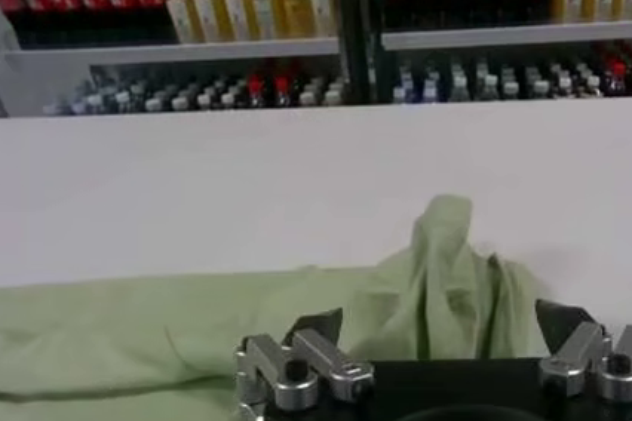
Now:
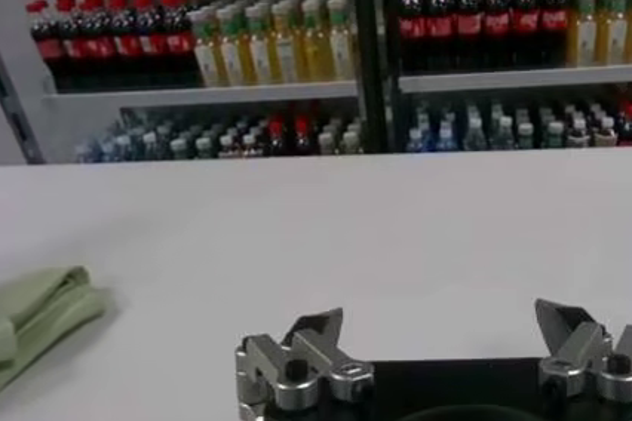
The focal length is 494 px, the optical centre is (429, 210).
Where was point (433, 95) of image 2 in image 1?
[417, 53]
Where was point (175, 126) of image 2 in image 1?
[150, 86]
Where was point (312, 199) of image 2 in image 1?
[294, 151]
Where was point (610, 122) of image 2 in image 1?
[596, 81]
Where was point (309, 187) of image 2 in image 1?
[290, 140]
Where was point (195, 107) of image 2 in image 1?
[168, 65]
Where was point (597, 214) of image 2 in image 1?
[585, 164]
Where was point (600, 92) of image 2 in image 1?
[586, 51]
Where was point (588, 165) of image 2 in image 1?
[575, 117]
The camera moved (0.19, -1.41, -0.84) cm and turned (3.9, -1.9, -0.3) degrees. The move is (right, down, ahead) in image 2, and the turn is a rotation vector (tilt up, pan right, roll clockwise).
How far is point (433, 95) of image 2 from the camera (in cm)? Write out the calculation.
Match in image 1: (417, 53)
Lens distortion: small
Without the rotation = (417, 53) rotated by (-3.9, 1.9, 0.3) degrees = (434, 89)
Disparity in y = 89 - 95 = -6 px, too small to triangulate
Estimated depth ≈ 150.5 cm
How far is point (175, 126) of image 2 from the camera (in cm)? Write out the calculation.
Match in image 1: (150, 86)
Lens distortion: small
Without the rotation = (150, 86) rotated by (-3.9, 1.9, 0.3) degrees = (176, 122)
Disparity in y = 122 - 126 = -4 px, too small to triangulate
Estimated depth ≈ 149.2 cm
